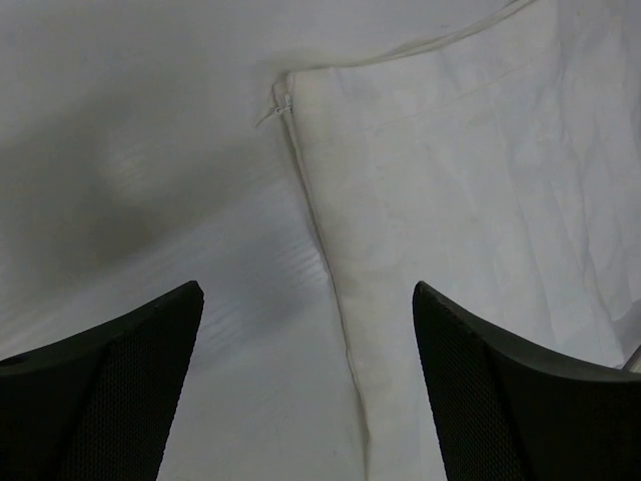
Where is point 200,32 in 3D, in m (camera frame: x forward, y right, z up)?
(0.164, -0.050, 0.089)

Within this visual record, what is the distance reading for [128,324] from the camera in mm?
100

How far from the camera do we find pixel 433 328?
0.121m

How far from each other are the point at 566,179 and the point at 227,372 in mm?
304

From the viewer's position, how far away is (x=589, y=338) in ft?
1.230

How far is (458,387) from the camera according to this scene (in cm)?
10.0

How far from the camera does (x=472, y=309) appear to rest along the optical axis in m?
0.299

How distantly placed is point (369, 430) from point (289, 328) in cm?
10.9

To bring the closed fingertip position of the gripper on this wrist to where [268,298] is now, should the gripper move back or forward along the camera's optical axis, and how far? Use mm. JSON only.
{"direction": "forward", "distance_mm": 57}

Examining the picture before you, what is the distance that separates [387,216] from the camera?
0.779 ft

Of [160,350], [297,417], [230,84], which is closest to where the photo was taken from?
[160,350]

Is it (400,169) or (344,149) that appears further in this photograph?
(400,169)

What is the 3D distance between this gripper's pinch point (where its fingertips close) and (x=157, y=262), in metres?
0.071

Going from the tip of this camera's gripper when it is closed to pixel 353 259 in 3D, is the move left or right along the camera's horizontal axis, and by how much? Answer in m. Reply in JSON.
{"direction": "right", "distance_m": 0.025}

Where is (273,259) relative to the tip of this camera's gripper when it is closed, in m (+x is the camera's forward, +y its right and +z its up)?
(0.054, -0.018, 0.009)

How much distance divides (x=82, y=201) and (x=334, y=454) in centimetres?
21.3

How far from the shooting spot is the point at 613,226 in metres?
0.394

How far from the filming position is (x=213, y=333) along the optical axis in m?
0.194

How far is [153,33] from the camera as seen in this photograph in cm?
15.5

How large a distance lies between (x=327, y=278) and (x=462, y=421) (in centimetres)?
13.4

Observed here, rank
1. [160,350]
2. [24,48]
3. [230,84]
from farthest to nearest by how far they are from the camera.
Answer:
[230,84] > [24,48] > [160,350]

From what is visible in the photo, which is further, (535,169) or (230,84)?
(535,169)

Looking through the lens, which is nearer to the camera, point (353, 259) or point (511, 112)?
point (353, 259)

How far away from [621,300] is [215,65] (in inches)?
19.28

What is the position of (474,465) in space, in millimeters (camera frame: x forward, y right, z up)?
(89, 35, -51)

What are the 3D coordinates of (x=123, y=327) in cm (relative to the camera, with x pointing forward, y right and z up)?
(9.7, -4.9, -2.1)

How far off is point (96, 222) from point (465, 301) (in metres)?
0.246
